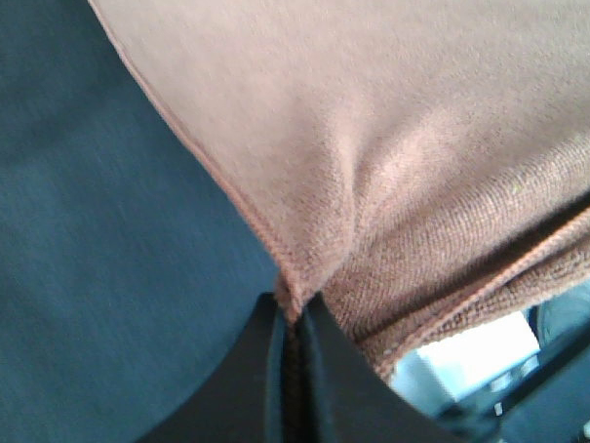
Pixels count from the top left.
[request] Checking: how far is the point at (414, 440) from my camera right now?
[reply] About 6cm
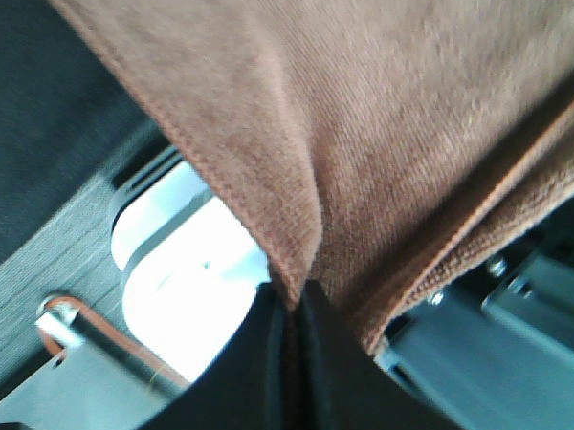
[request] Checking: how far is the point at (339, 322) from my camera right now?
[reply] About 10cm
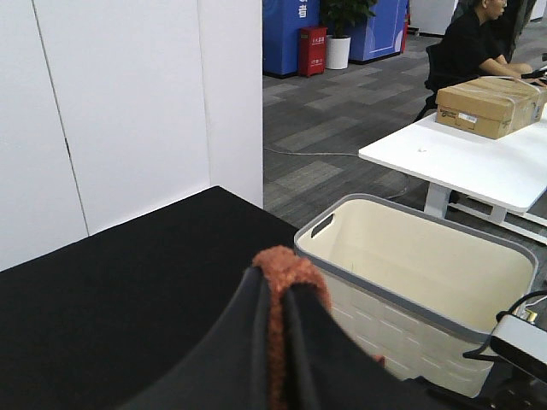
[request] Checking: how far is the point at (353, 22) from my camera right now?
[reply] About 475cm
